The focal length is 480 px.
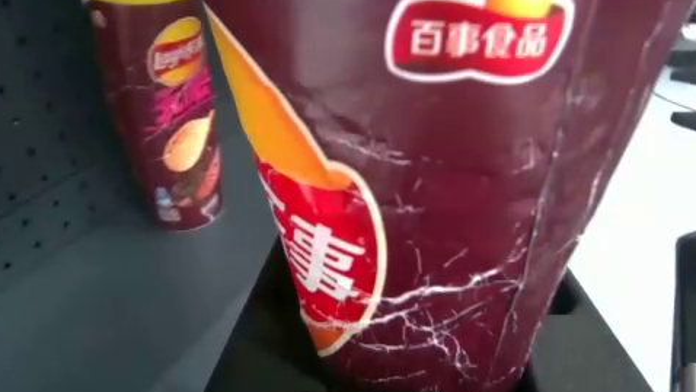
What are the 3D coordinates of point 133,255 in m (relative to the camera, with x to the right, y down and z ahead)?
(-0.181, 0.050, 0.416)

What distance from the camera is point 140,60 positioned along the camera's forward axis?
0.32 meters

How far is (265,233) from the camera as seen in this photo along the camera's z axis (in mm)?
448

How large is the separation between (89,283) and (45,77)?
160 mm

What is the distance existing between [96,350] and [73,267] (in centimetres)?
8.7

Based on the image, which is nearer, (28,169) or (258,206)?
(28,169)

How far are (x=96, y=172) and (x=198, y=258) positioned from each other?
4.27 inches

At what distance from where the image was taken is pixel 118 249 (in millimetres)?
420

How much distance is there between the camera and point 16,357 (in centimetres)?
33.8

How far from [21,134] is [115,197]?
10.4cm

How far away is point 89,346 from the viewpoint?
0.35 m

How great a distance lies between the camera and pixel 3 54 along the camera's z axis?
1.011 ft

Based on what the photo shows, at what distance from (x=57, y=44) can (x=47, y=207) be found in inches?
4.79

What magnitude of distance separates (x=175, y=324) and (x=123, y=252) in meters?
0.09

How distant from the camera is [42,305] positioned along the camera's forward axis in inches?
14.66

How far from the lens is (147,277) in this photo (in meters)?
0.40

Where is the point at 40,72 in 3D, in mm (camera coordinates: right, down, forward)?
(-208, -84, 333)

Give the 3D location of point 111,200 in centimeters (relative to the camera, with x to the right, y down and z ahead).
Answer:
(-20.4, 0.3, 42.6)

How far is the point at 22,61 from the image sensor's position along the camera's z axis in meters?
0.32

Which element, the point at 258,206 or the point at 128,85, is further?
the point at 258,206
